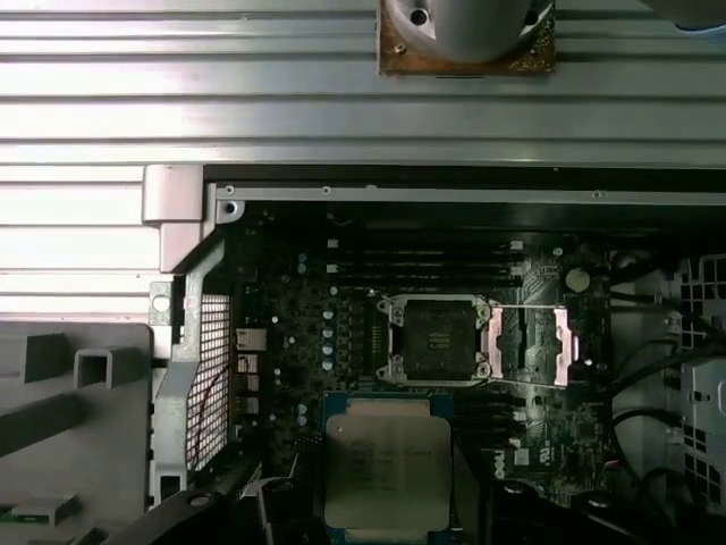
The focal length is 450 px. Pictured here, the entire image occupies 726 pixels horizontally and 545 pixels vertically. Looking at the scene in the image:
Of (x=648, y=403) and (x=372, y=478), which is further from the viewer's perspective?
(x=648, y=403)

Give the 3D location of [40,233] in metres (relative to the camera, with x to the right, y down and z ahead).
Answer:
(-0.292, -0.040, 0.406)

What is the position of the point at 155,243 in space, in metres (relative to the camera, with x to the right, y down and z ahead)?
(-0.184, -0.030, 0.403)

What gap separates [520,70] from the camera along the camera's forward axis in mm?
395

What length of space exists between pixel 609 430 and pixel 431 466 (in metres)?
0.284

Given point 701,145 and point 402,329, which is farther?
point 701,145

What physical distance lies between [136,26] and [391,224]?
305mm

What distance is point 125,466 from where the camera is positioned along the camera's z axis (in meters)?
0.386

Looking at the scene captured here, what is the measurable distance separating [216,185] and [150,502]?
31.1cm

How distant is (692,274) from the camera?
363 millimetres

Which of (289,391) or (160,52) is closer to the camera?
(289,391)

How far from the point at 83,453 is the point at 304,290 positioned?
0.241 meters

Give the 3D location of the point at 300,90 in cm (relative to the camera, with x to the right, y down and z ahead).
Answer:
(-5.5, -17.0, 40.7)

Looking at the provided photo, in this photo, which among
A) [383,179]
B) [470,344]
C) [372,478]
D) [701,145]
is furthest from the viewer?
[701,145]

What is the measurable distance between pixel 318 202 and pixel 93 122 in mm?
302

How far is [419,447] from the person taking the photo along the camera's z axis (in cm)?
15.1

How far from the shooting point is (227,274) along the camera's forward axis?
1.017 ft

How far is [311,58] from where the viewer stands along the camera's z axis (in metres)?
0.409

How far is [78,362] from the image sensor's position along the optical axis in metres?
0.351

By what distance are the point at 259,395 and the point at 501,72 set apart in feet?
1.141

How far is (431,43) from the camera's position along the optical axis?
14.92 inches

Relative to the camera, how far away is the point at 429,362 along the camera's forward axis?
368mm

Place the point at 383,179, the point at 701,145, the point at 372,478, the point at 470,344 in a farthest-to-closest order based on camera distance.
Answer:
the point at 701,145 → the point at 470,344 → the point at 383,179 → the point at 372,478
